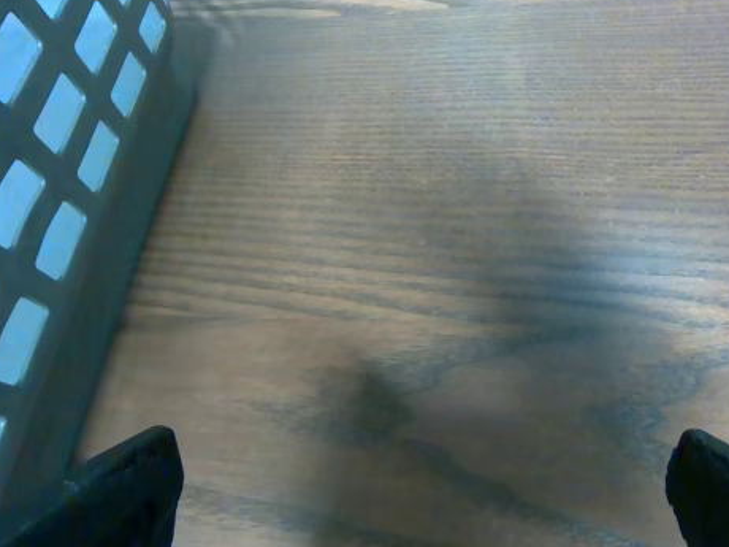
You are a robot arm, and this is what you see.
Of the point at (568, 16) and the point at (368, 268), which one is farther from the camera?
(A) the point at (568, 16)
(B) the point at (368, 268)
(A) the point at (568, 16)
At what distance from the camera does the point at (479, 459) appear?
(A) 31.1 cm
(B) 4.8 cm
(C) 9.0 cm
(D) 16.7 cm
(D) 16.7 cm
I'd like the distance from the camera to the point at (40, 367).
(A) 39.3 cm
(B) 18.0 cm
(B) 18.0 cm
What's the depth of the point at (591, 56) in this frame?
(A) 85.9 cm
(B) 166.0 cm
(C) 44.5 cm
(D) 23.0 cm
(D) 23.0 cm
Which of the point at (303, 119) and the point at (27, 51) is at the greater distance from the camera?
(A) the point at (27, 51)
(B) the point at (303, 119)
(B) the point at (303, 119)
